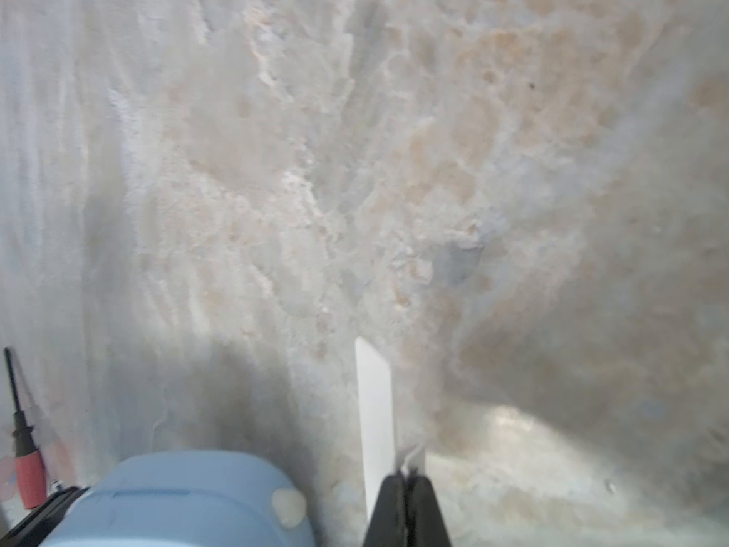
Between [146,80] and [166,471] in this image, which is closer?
[166,471]

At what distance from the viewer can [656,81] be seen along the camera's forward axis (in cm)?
7.2

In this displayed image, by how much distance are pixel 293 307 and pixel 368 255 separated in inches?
1.71

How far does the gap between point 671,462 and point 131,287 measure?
256 mm

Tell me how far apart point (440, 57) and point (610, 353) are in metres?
0.076

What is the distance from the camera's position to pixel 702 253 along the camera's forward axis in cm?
7.3

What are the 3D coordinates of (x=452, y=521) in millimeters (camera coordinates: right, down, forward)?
(28, 71, 130)

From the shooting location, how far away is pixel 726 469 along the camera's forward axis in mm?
78

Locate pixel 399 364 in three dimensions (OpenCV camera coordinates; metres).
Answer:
(0.012, 0.026, 0.131)

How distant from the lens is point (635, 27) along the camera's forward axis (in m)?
0.072

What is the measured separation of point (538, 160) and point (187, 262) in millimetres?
165

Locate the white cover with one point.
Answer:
[376,405]

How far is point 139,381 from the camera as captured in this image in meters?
0.272

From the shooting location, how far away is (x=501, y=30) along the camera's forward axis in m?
0.089

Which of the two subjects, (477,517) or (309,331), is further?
(309,331)

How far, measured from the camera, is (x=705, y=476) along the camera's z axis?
0.081 m

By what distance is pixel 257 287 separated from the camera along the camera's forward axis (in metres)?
0.171
